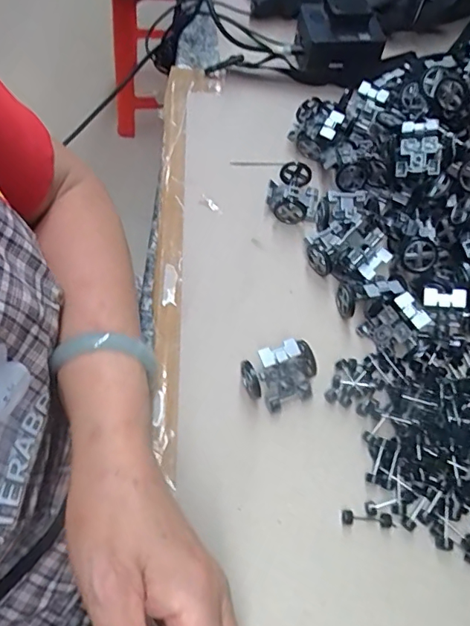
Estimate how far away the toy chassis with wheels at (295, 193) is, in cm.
42.9
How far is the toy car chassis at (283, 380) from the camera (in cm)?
33.9
